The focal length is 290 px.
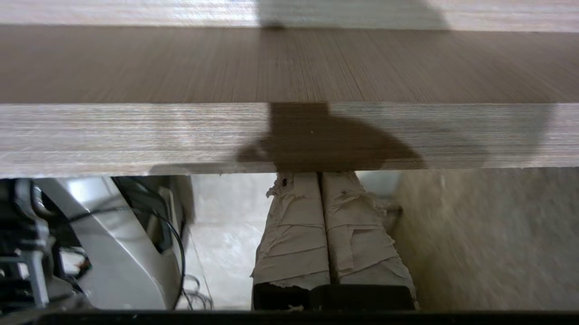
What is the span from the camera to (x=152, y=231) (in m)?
0.516

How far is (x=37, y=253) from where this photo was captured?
0.534 metres

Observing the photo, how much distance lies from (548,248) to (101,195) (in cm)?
60.7

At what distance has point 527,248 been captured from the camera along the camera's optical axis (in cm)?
39.0

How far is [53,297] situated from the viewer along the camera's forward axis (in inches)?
22.77

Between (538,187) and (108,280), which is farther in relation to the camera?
(108,280)

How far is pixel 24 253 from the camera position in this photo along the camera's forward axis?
0.529 meters

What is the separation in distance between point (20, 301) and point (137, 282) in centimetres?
25.0

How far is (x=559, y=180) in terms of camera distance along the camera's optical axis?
344 mm

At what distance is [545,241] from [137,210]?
0.586m

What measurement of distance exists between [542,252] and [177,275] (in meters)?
0.612

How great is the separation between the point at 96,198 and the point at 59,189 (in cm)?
4.6

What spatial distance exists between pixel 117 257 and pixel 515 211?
62.6 cm

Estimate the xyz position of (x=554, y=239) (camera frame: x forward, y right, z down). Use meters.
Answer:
(0.349, 0.315, 0.092)

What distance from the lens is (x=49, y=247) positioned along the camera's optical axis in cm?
54.1

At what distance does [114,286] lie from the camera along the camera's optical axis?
21.24 inches

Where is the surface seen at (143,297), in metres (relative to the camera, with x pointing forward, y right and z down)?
(0.567, -0.289, 0.262)

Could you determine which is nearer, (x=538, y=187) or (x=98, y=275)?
(x=538, y=187)

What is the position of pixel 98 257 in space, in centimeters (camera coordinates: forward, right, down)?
(49.6, -33.0, 16.1)

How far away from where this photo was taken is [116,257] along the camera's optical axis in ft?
1.637
